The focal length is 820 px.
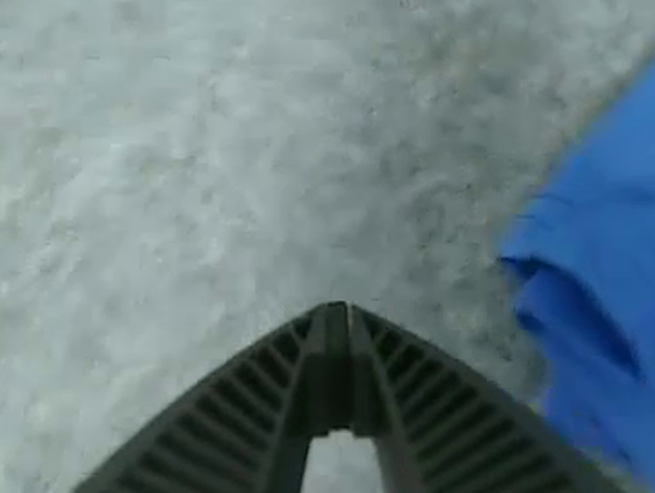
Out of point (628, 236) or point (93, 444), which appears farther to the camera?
point (93, 444)

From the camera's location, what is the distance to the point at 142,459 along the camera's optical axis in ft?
0.324

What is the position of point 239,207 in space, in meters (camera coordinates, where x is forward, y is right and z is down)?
(0.230, -0.024, -0.011)

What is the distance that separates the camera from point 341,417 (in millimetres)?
126

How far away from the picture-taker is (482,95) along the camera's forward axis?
0.716 ft

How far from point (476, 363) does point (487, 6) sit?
3.87 inches

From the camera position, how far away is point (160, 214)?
23.5cm

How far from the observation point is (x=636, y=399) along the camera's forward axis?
17.0cm

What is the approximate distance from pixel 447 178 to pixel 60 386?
0.119 meters

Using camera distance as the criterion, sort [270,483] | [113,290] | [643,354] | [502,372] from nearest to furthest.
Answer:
[270,483] < [643,354] < [502,372] < [113,290]

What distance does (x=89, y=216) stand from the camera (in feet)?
0.790

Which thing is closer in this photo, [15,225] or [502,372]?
[502,372]

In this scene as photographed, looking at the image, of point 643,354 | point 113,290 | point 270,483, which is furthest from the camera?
point 113,290

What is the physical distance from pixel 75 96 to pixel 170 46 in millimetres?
33

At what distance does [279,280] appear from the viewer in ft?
0.730

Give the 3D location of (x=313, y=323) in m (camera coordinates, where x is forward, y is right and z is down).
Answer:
(0.129, -0.002, 0.012)

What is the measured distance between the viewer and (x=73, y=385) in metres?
0.231

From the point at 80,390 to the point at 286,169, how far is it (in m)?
0.081

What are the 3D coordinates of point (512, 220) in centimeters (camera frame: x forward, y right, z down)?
(21.0, 4.8, -0.7)

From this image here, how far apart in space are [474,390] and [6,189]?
0.186 meters

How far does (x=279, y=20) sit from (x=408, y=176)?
0.205ft

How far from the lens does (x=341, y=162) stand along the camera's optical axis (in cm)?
22.5

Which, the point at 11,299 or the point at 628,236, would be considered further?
the point at 11,299
